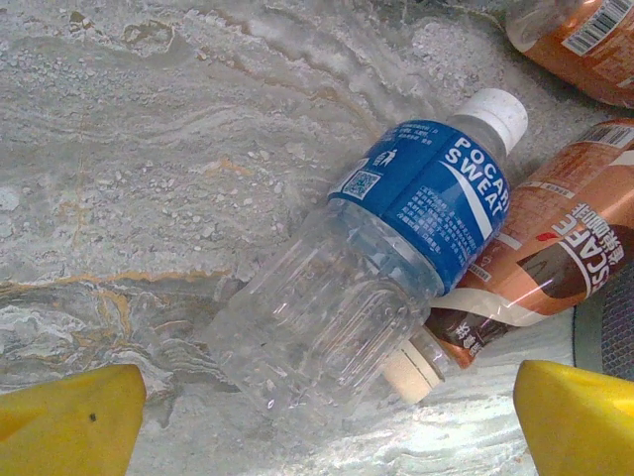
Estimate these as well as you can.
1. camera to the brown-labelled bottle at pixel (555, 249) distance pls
Roughly 6.2 inches.
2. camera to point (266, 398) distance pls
Roughly 5.1 inches.
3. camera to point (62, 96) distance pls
Roughly 6.6 inches.
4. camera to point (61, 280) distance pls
Roughly 6.4 inches.
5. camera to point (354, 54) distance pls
Roughly 7.9 inches.
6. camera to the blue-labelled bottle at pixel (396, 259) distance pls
Roughly 5.4 inches.
